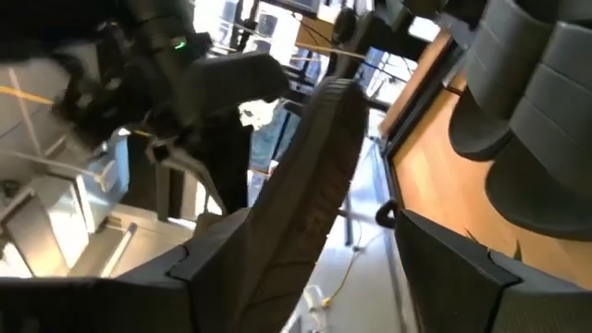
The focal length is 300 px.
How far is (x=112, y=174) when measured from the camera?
3.511m

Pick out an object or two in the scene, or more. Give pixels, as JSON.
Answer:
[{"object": "held slide", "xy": [314, 176]}]

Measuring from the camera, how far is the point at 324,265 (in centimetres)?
358.0

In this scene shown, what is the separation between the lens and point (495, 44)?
212 millimetres

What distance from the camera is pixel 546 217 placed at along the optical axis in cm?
18.2

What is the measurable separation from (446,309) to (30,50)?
249 millimetres

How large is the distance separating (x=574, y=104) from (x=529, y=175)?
64 millimetres

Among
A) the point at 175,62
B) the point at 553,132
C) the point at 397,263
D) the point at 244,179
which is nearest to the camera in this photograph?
the point at 553,132

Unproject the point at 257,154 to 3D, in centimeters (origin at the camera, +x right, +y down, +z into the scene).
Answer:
(-55.8, -19.8, 405.7)

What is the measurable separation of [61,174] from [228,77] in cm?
376.4

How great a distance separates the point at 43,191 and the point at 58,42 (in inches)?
140.91

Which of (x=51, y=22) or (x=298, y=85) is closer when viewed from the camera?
(x=51, y=22)

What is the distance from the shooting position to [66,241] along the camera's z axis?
3312 mm

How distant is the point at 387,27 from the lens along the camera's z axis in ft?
2.897

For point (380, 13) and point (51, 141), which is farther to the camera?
point (51, 141)

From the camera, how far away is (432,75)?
26.26 inches

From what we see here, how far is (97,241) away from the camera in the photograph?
401.2cm

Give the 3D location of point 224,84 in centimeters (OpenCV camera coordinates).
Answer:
(-3.8, -4.3, 15.3)
